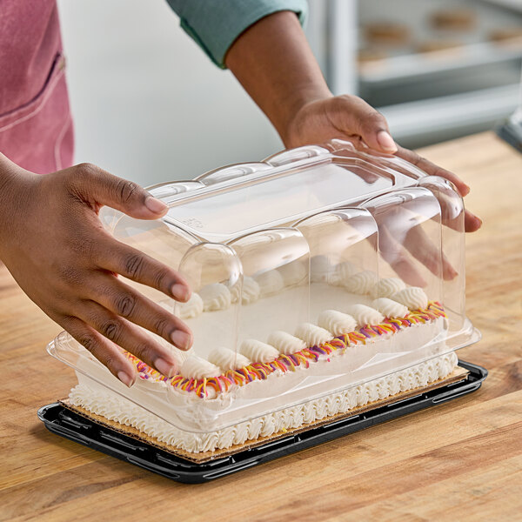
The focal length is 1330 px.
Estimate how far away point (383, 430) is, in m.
0.962
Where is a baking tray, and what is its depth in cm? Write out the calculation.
Pixel: (240, 458)
Opposite edges: (52, 431), (480, 385)
Apparent span = √((480 − 52)² + (431 − 385)²) = 430 px
Physical span ≈ 30.5 cm
Distance = focal length × physical span ÷ apparent span = 1330 × 30.5 ÷ 430 = 94.3 cm
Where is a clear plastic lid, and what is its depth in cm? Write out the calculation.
Pixel: (297, 283)
Opposite edges: (67, 363), (460, 220)
Apparent span = √((460 − 67)² + (363 − 220)²) = 418 px
Physical span ≈ 30.9 cm
Distance = focal length × physical span ÷ apparent span = 1330 × 30.9 ÷ 418 = 98.3 cm
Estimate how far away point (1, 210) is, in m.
0.934
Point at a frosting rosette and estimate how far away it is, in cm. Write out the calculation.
Pixel: (258, 351)
Opposite edges: (241, 346), (278, 356)
Apparent span = √((278 − 241)² + (356 − 346)²) = 38 px
Physical span ≈ 2.7 cm
Distance = focal length × physical span ÷ apparent span = 1330 × 2.7 ÷ 38 = 94.5 cm
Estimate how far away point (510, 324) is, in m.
1.129
